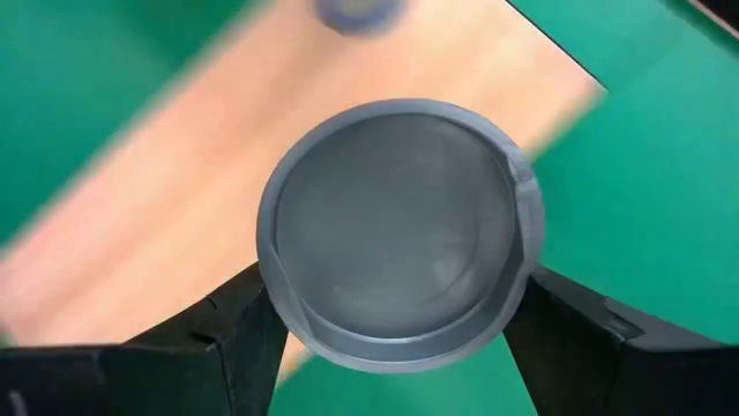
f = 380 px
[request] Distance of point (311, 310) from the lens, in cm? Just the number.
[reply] 9.0
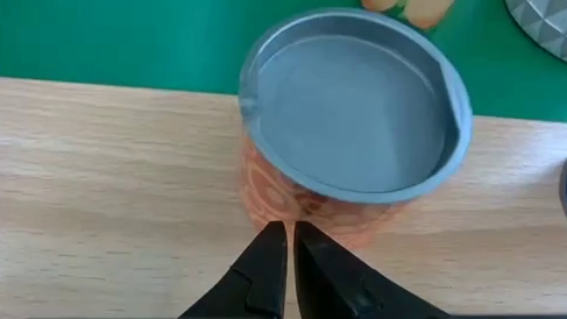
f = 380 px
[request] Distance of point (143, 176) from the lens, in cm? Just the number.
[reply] 14.8
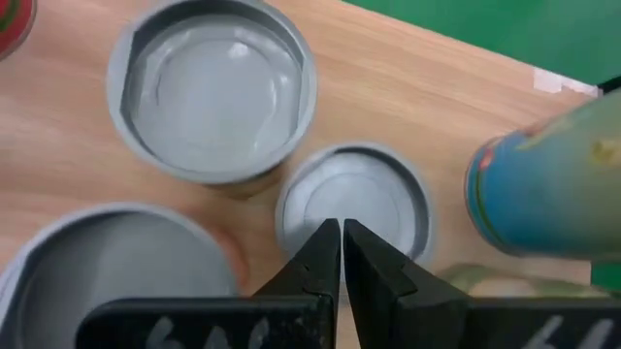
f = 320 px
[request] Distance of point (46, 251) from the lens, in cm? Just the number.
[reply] 8.4
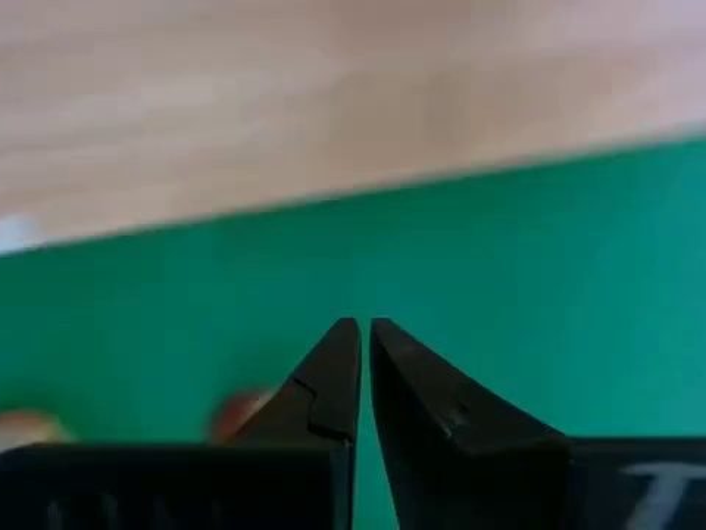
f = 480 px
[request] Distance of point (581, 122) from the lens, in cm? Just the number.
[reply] 21.7
